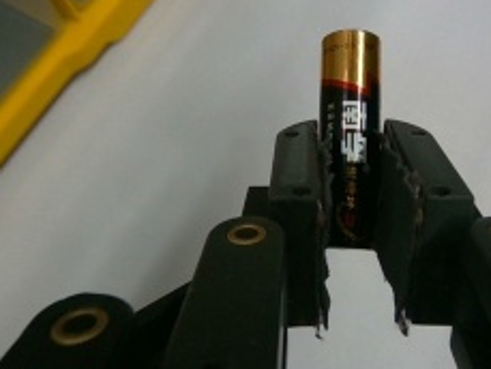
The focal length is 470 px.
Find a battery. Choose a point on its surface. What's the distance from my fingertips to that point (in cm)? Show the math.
Where the fingertips would meet: at (346, 177), depth ≈ 11.4 cm
Battery: at (348, 95), depth ≈ 9.2 cm
Forward = object depth - fingertip depth = 9.2 - 11.4 = -2.2 cm
Right of the fingertips ≈ -0.1 cm
Down from the fingertips ≈ -1.7 cm
Distance = √(forward² + right² + down²) = √((-2.2)² + (-0.1)² + (-1.7)²) = 2.8 cm
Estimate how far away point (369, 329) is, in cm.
21.2
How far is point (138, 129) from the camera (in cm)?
24.8
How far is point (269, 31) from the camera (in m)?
0.274
